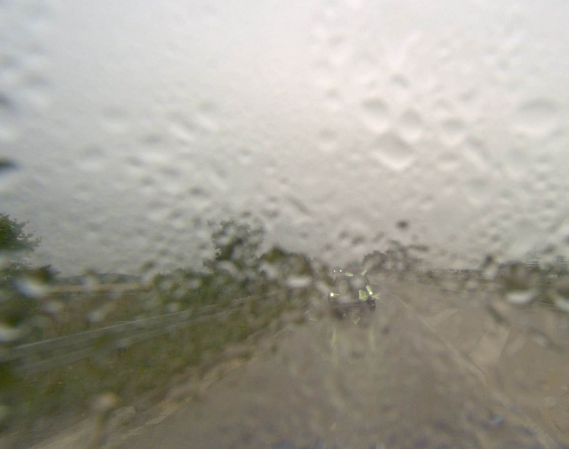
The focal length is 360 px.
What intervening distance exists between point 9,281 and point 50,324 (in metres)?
1.24

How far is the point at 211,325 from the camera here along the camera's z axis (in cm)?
774

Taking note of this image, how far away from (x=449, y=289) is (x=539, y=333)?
17273 mm

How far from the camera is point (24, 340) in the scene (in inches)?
425

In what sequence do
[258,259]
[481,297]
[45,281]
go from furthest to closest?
[258,259], [481,297], [45,281]

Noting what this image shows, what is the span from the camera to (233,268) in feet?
77.9

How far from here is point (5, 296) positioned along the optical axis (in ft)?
30.0

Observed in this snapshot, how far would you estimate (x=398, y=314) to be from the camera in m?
12.4

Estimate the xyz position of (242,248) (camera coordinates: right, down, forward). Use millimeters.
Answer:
(-2197, 1481, 22832)

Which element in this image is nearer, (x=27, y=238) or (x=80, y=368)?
(x=80, y=368)

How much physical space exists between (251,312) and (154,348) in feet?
13.3

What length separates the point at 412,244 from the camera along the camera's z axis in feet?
209

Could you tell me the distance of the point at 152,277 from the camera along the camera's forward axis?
453 inches

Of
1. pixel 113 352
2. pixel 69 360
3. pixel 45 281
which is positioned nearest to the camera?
pixel 69 360

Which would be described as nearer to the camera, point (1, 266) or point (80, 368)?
point (80, 368)

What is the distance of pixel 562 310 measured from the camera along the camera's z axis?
12756 millimetres

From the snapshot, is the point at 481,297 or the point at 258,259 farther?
the point at 258,259

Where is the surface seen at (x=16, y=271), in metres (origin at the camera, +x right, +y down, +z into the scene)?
(-6.32, 1.27, 10.62)

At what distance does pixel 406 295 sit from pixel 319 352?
552 inches

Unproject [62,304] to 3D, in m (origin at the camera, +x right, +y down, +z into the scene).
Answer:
(-4.65, 1.81, 9.14)

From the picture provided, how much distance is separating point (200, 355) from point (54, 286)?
5.29m

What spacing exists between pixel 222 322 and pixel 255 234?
15.3 meters

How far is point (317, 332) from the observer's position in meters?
9.69
